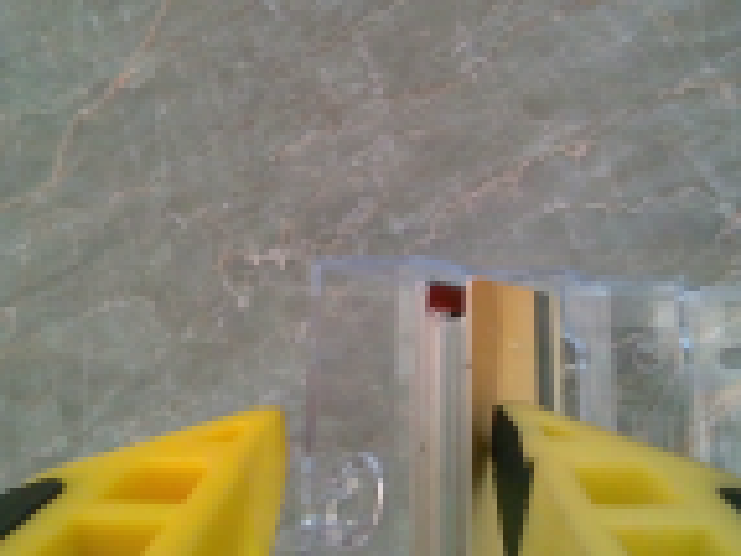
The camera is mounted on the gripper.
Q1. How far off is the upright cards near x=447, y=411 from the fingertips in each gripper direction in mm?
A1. right by 12 mm, up by 0 mm, forward by 5 mm

